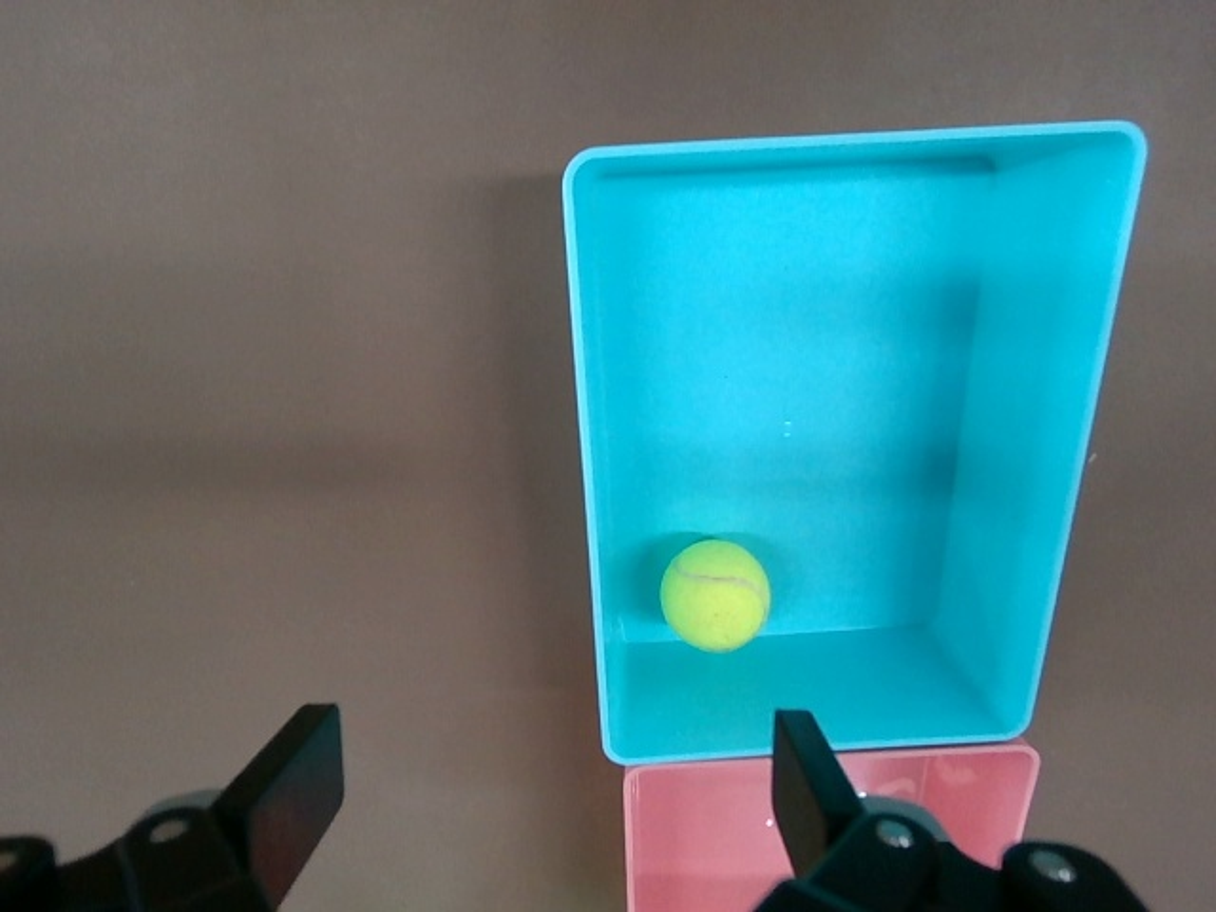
Ignore everything else; how wide is the ball located at (717, 595)? 2.5 in
Let me know the depth of the ball located at (717, 595). 16.4 in
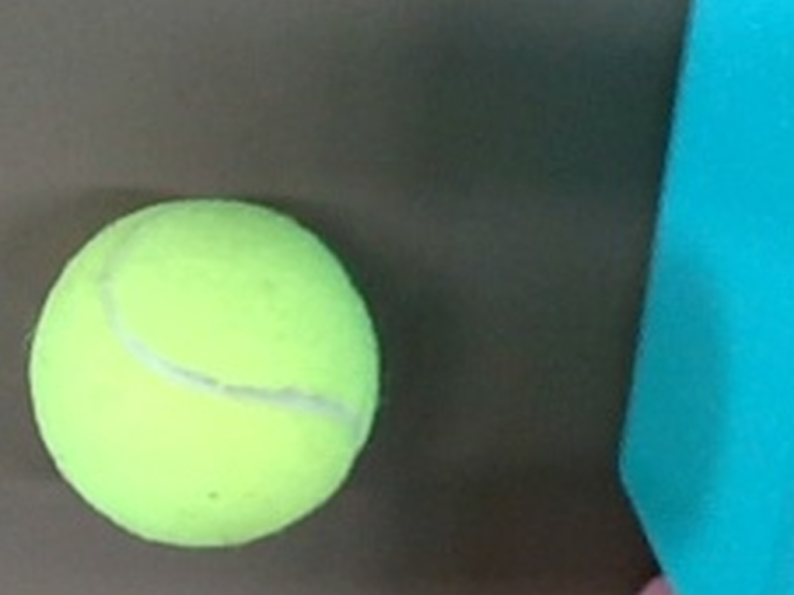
Ignore everything else; how wide is the yellow-green tennis ball located at (204, 372)? 2.7 in
Let me know the depth of the yellow-green tennis ball located at (204, 372). 9.6 in
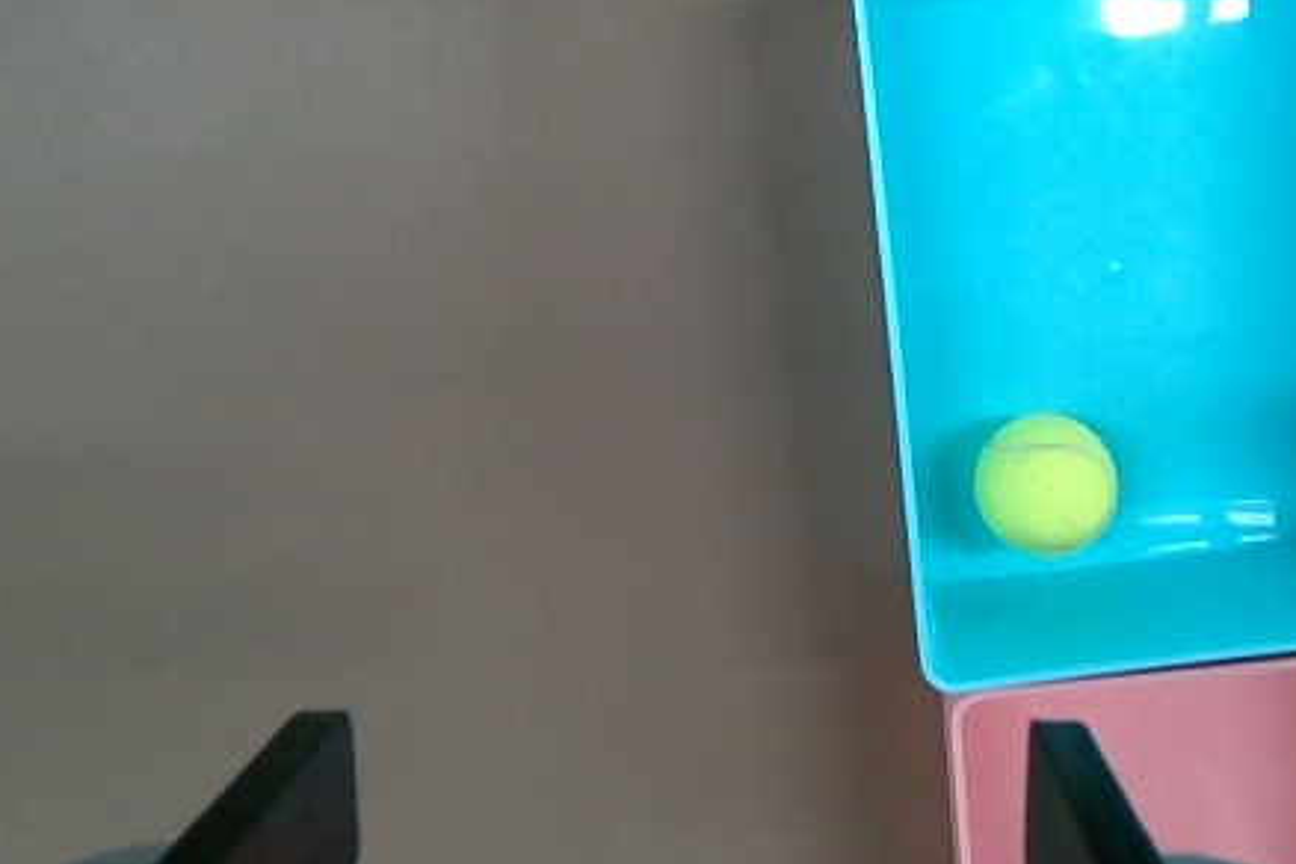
Let me know the depth of the blue bin located at (1167, 637). 19.5 in
